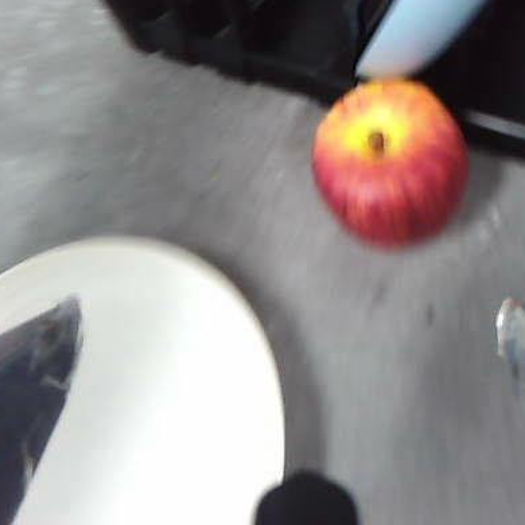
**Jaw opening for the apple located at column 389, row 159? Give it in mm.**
64 mm

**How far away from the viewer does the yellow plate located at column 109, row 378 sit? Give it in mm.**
298 mm

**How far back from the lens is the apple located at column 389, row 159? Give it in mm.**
249 mm

